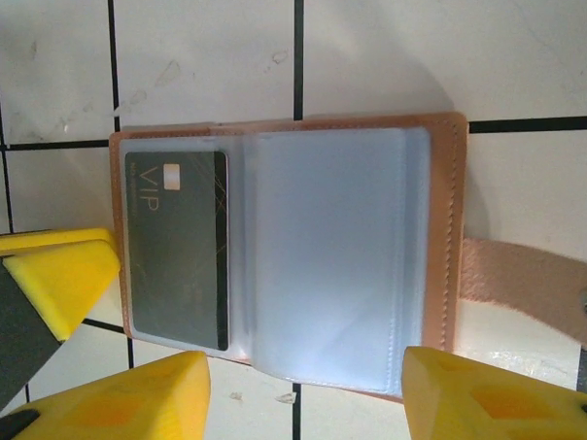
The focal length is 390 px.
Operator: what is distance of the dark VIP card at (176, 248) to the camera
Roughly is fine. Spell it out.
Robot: Seven inches.
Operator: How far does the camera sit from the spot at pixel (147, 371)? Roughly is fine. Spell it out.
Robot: Three inches.
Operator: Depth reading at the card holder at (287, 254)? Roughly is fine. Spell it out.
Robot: Six inches.
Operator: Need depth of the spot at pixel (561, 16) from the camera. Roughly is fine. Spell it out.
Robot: Four inches.
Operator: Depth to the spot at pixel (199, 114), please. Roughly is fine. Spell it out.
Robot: Seven inches.
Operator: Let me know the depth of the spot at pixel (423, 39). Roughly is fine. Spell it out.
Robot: Five inches.
